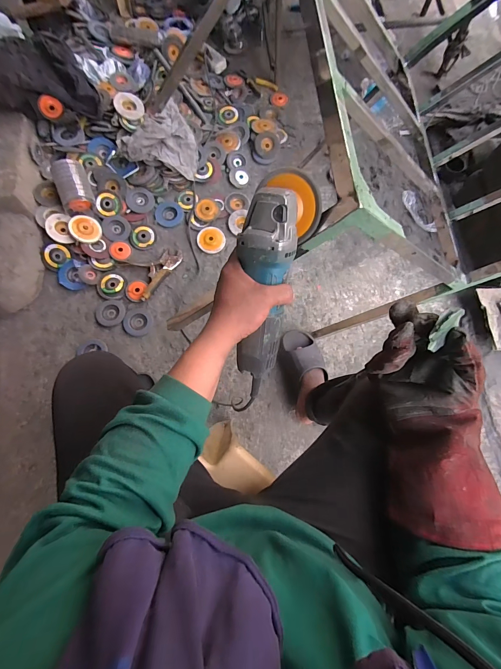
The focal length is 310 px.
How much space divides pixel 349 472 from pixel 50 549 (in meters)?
0.337

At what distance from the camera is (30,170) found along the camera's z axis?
3.359 feet

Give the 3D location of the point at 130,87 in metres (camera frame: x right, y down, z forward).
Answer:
(-0.441, -0.903, 1.167)

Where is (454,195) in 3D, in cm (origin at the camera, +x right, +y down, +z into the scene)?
(74.7, -50.6, 115.7)

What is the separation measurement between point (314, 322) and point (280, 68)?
989 millimetres

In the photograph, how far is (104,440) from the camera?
0.304 metres

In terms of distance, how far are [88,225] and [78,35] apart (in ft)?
2.513

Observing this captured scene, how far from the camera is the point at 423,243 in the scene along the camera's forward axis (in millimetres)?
1123

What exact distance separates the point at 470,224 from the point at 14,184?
1.481 metres

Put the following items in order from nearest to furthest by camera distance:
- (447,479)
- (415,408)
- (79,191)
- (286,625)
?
(286,625) → (447,479) → (415,408) → (79,191)

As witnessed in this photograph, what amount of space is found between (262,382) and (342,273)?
0.475 m

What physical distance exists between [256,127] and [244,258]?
1.050 meters

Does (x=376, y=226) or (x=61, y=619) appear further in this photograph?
(x=376, y=226)

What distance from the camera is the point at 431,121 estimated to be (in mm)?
1177

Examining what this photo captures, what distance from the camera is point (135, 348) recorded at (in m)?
0.998

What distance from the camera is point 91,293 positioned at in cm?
102.2

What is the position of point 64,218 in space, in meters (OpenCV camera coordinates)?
(-0.615, -0.380, 1.030)

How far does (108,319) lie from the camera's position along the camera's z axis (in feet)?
3.308

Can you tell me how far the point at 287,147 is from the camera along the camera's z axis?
1.210 m

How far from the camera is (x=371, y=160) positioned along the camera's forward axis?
3.878ft

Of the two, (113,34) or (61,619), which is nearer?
(61,619)

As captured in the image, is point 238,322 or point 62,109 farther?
point 62,109

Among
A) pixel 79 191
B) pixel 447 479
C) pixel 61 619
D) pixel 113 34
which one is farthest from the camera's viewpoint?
pixel 113 34
